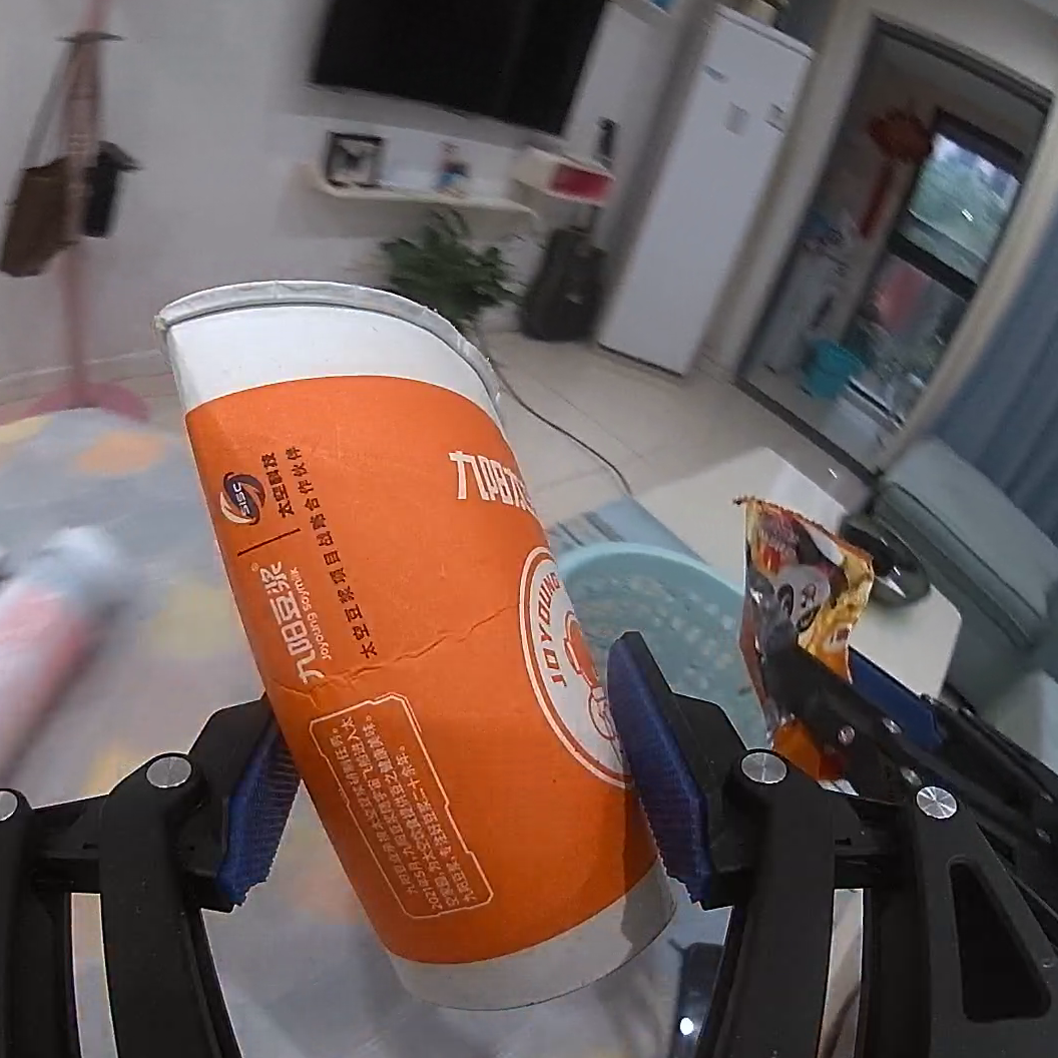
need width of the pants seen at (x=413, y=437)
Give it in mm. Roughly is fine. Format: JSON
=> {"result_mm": null}
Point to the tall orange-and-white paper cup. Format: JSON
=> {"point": [411, 637]}
